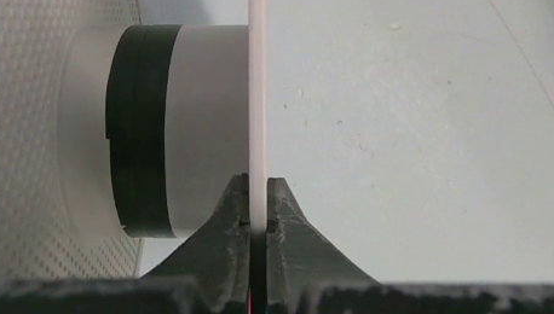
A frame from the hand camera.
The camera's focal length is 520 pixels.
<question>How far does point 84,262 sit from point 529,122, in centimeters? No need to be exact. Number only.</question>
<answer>31</answer>
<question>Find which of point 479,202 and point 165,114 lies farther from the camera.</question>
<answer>point 479,202</answer>
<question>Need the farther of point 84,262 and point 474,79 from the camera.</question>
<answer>point 474,79</answer>
